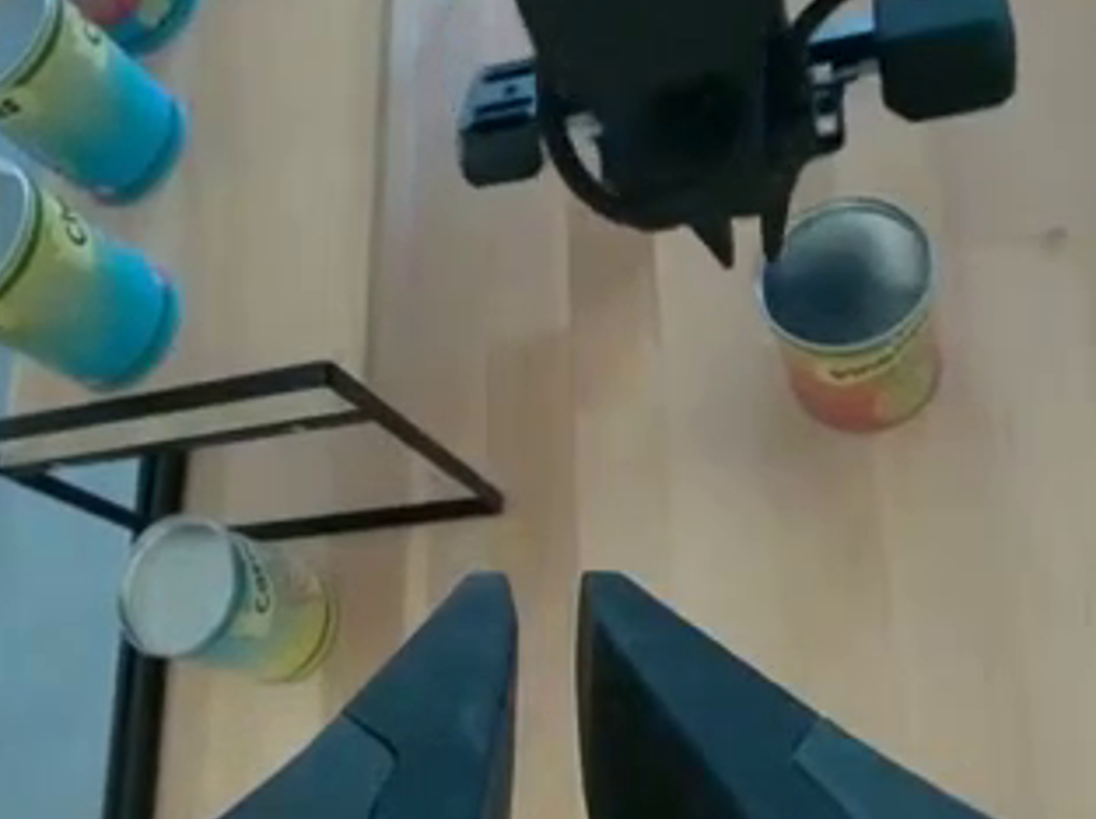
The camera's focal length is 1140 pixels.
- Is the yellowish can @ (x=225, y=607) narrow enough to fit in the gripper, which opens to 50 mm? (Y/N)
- N
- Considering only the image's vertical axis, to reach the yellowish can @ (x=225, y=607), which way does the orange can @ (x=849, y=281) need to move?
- Down
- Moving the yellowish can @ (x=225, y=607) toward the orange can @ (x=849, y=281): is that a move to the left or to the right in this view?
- Right
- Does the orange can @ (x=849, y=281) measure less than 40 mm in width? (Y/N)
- N
